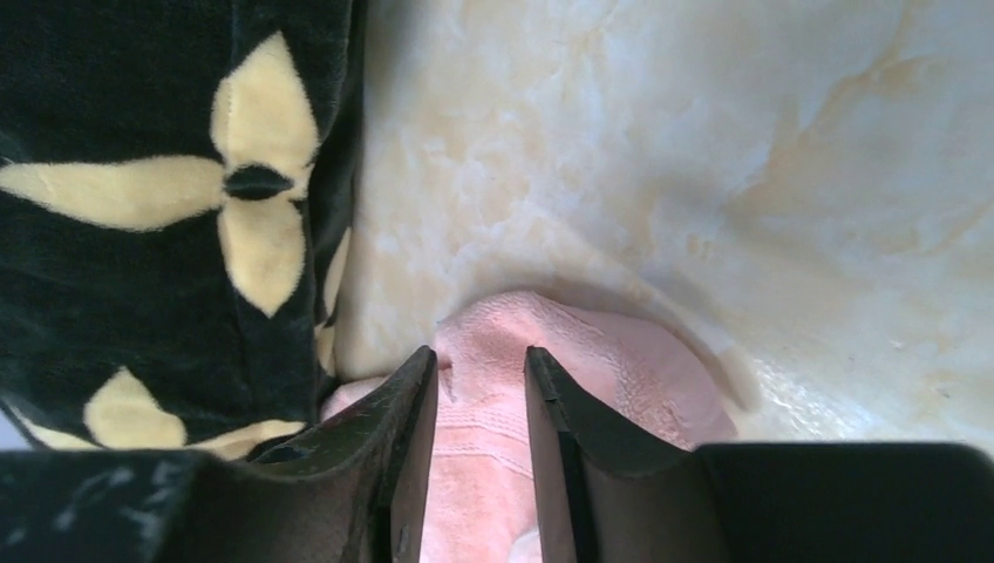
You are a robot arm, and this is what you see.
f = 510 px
1. pointing line of jaws within 2 centimeters of the bright pink soft cloth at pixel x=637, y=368
(yes/no)
no
